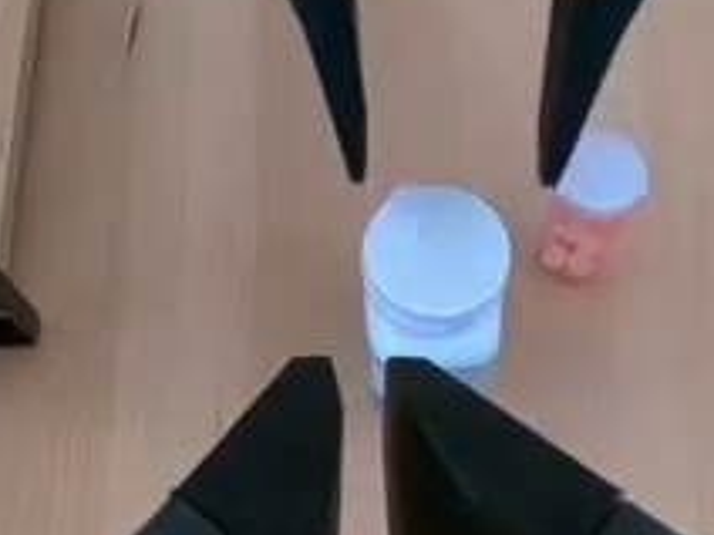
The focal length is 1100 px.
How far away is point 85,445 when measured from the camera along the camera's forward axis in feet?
1.184

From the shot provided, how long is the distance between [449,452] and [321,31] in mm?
190

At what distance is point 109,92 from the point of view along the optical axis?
415mm

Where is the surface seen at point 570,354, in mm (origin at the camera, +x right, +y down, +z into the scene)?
(70, 29, 371)

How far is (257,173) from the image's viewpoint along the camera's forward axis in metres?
0.400

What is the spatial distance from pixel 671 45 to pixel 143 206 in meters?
0.207

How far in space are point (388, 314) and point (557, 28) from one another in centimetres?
8.6

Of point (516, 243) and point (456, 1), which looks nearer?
point (516, 243)

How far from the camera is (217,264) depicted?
0.386 m

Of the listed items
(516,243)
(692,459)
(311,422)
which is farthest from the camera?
(516,243)

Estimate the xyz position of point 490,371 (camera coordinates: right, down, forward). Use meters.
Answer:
(0.043, 0.034, 0.368)

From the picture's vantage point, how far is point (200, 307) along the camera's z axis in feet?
1.246

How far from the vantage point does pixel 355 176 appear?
0.936 feet

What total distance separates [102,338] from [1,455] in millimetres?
52

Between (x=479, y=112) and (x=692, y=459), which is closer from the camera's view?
(x=692, y=459)

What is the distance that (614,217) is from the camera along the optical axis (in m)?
0.328

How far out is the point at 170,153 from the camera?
404 mm

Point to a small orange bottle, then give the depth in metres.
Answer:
(594, 206), 0.324 metres
